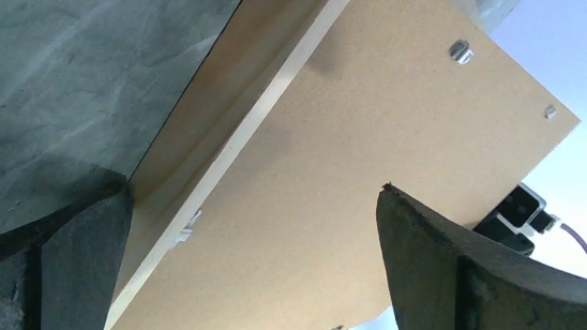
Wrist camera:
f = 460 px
Prompt: my fingertips and the brown rectangular backing board @ (389,115), less than 0.2 meters apart?
Response: yep

